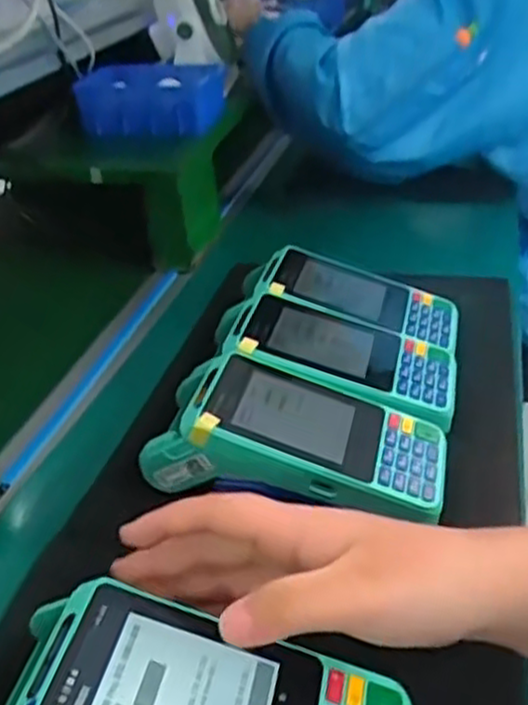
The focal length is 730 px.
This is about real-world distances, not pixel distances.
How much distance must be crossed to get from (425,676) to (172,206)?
0.473 meters

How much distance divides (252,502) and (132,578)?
76 mm

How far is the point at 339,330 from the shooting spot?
0.517 meters

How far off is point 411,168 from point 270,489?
0.507m

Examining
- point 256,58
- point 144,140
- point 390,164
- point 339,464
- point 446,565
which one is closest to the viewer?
point 446,565

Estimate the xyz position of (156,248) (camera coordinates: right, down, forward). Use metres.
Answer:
(-0.105, -0.101, 0.705)

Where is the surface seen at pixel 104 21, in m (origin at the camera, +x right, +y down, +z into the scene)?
(-0.198, -0.411, 0.885)

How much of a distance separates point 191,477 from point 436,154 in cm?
52.8

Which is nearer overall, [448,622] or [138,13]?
[448,622]

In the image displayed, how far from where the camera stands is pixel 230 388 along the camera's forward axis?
1.427ft

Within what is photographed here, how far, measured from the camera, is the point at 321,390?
458 mm

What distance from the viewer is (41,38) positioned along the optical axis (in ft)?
2.194

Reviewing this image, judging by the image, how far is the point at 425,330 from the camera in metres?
0.541

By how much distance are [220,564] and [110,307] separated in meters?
0.505

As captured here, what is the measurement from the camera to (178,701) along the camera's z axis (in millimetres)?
288

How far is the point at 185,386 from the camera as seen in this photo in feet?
1.586

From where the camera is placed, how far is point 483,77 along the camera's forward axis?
0.754 m

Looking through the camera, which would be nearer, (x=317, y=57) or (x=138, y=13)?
(x=317, y=57)

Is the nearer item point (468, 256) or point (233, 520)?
point (233, 520)

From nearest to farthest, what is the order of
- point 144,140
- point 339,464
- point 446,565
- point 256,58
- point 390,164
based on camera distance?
point 446,565, point 339,464, point 144,140, point 390,164, point 256,58

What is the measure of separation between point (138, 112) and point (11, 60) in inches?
5.02

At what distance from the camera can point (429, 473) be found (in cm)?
41.9

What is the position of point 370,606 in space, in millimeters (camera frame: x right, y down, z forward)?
(39, 93, 274)
